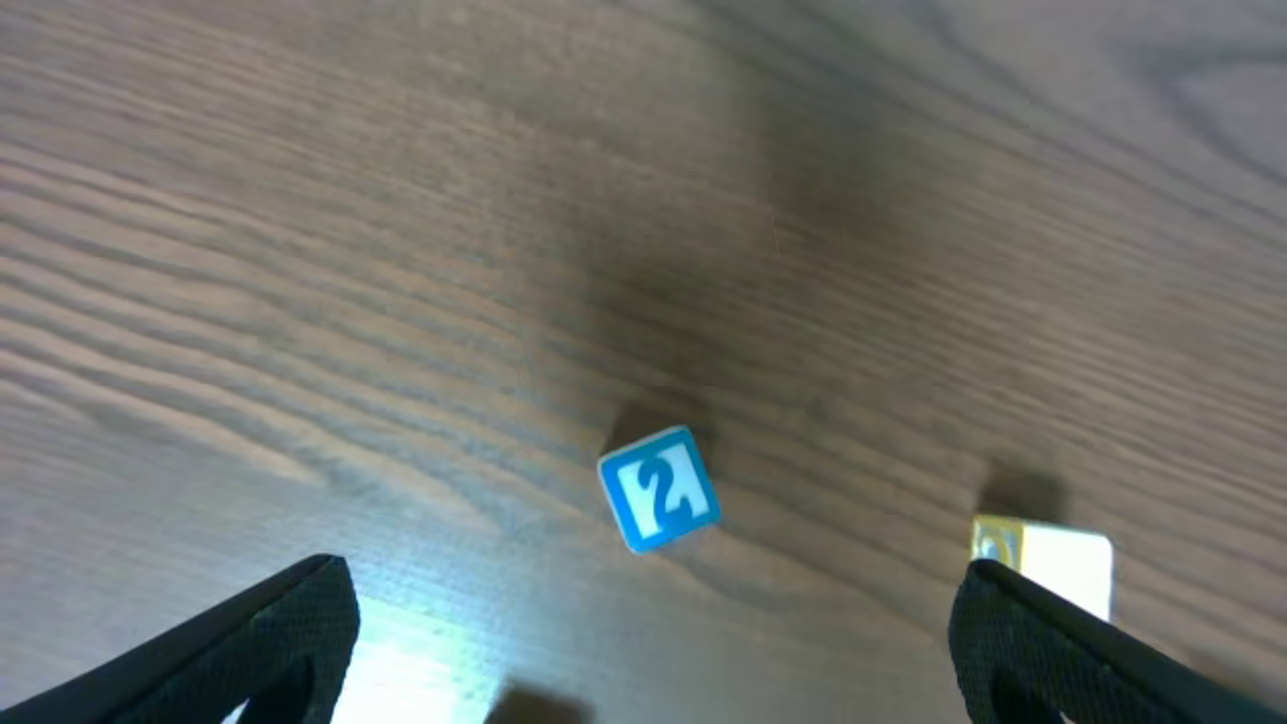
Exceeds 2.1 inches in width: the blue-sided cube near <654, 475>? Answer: no
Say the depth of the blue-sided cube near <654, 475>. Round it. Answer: 20 centimetres
